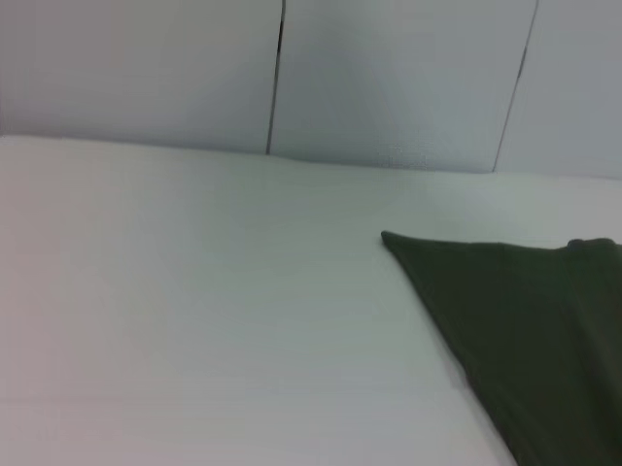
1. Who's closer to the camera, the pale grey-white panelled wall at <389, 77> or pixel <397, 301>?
Pixel <397, 301> is nearer the lens.
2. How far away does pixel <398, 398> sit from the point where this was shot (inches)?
The depth is 15.6 inches.
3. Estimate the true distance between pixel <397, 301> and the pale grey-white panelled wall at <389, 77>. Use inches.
Roughly 19.5 inches in a straight line.
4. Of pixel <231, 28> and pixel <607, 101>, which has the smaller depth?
Pixel <231, 28> sits closer.
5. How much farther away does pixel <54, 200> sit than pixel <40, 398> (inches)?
11.8 inches farther.
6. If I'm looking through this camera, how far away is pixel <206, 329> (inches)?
17.6 inches.
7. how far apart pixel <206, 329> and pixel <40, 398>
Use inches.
5.0 inches
